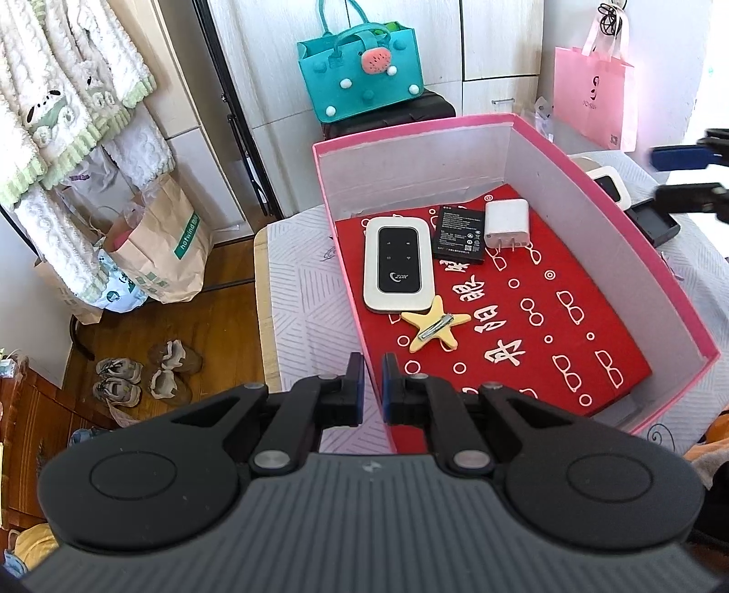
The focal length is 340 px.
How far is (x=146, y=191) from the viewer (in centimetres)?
85.0

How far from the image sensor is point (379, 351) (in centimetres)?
25.4

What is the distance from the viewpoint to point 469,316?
0.852ft

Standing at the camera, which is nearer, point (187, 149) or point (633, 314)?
point (633, 314)

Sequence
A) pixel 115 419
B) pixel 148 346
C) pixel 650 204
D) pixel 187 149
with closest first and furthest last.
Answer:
pixel 650 204 < pixel 115 419 < pixel 187 149 < pixel 148 346

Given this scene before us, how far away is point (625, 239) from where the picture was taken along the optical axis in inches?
7.65

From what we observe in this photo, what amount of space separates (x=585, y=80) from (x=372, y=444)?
3.501 ft

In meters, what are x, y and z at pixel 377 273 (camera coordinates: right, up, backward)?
(0.007, 0.007, -0.285)

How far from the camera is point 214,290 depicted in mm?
1197

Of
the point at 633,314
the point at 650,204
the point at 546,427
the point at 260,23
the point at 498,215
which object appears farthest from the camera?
the point at 260,23

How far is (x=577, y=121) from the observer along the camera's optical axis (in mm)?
815

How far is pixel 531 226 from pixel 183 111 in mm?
1063

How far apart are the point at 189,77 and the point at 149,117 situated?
17.8cm

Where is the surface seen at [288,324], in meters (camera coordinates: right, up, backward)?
(-0.071, -0.037, -0.288)

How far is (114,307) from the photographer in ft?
3.04

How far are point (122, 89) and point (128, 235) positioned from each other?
1.407 ft

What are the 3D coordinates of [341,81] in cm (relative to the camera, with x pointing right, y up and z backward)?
(-6.7, 47.7, -71.0)

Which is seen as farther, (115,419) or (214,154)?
(214,154)

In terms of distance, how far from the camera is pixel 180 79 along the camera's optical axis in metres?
0.78

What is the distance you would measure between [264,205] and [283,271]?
108.8cm

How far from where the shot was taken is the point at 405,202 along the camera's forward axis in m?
0.34

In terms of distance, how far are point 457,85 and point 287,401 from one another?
1164mm

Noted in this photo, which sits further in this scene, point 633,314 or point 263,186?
point 263,186
